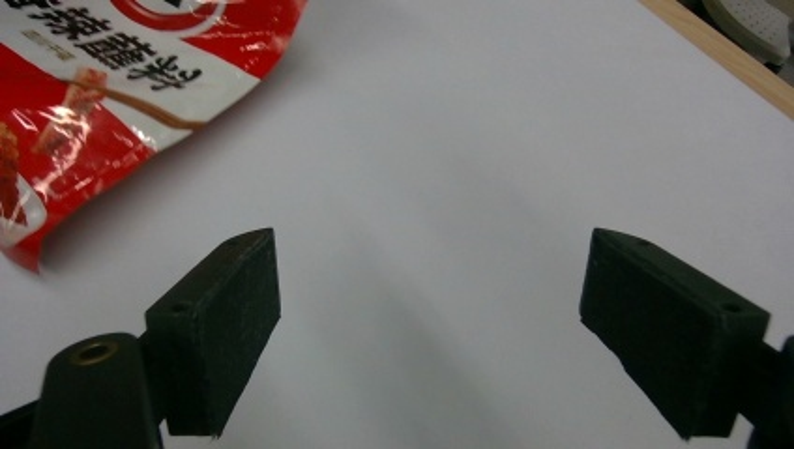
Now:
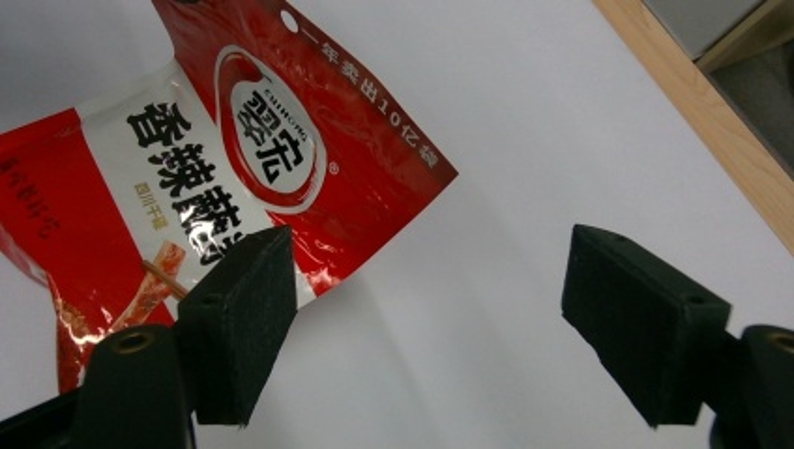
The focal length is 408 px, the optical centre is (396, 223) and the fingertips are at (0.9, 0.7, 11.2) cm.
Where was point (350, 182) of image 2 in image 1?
out of view
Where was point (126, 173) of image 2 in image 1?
[7, 24]
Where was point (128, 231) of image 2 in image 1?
[32, 64]
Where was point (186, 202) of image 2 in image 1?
[90, 44]
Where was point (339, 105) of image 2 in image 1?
out of view
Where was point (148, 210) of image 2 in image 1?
[47, 47]
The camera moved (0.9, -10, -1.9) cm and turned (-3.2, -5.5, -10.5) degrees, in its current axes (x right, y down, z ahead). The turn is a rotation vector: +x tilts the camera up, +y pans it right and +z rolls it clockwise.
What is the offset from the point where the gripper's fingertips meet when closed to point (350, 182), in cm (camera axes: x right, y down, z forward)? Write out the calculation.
Match in image 1: out of view, so can't triangulate
Estimated depth ~ 17.3 cm
Right of the camera = (x - centre x) * depth / focal length = (350 - 396) * 17.3 / 408 = -2.0 cm
Down from the camera = (y - centre y) * depth / focal length = (182 - 223) * 17.3 / 408 = -1.7 cm
From the fingertips = (right, down, depth) - fingertips = (-2.0, -1.7, 17.3) - (0.9, 0.7, 11.2) = (-2.9, -2.4, 6.1) cm
Would closing now pinch that exact spot? no
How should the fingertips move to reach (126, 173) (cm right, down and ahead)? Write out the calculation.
Match in image 1: (7, 24)
Lens distortion: small
With the camera's turn undone = (7, 24) rotated by (3.2, 5.5, 10.5) degrees = (106, -50)
Parallax in y = -50 - 173 = -223 px
Pixels from centre = -50 - 223 = -273 px
Depth = (focal length * move down - pixels from centre * move ahead) / parallax = (408 * (-10) - (-273) * (-1.9)) / (-223) = (-4080 - 518.7) / (-223) = -4598.7 / (-223) = 20.6 cm
Right of the camera ~ -13.8 cm
Down from the camera ~ -2.6 cm
From the fingertips = (right, down, depth) - fingertips = (-13.8, -2.6, 20.6) - (0.9, 0.7, 11.2) = (-14.7, -3.3, 9.4) cm
Would closing now pinch that exact spot? no
